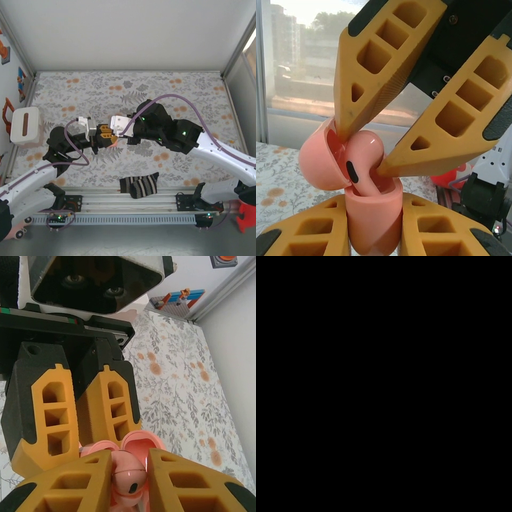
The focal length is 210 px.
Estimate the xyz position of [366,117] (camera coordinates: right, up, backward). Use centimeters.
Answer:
(-0.7, 0.4, -8.4)

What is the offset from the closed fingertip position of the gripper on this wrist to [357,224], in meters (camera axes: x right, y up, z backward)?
(-0.005, 0.003, 0.024)

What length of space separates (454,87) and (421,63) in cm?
6.0

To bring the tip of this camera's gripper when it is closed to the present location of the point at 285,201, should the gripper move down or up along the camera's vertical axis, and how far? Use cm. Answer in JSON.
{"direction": "down", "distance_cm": 14.8}

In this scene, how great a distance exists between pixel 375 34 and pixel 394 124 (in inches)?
29.47

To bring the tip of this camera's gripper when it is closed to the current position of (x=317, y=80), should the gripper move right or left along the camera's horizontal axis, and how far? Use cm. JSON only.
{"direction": "left", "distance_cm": 25.3}

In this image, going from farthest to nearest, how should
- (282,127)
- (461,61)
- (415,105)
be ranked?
(282,127)
(415,105)
(461,61)

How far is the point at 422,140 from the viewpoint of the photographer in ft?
0.235

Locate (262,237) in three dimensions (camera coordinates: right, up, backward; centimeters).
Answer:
(-3.6, -3.2, -5.9)

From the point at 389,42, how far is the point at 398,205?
6.2cm

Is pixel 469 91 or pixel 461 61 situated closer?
pixel 469 91

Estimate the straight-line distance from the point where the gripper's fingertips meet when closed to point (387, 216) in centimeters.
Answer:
2.5

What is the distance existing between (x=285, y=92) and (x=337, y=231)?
873mm

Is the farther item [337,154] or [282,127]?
[282,127]

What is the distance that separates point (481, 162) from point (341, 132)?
16.22 inches

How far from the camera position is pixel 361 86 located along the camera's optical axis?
0.239ft

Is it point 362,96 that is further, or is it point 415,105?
point 415,105

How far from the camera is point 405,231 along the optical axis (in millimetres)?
65

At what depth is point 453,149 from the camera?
0.070 metres

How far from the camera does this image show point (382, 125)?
0.819 metres

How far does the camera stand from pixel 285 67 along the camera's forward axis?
0.794m

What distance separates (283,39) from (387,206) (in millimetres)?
866

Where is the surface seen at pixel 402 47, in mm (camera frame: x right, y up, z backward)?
(7, 30, -77)

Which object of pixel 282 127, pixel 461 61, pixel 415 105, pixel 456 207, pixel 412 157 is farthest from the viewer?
pixel 282 127

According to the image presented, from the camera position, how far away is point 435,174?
0.285 ft

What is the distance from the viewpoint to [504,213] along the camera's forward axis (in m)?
0.409

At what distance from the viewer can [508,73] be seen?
3.05 inches
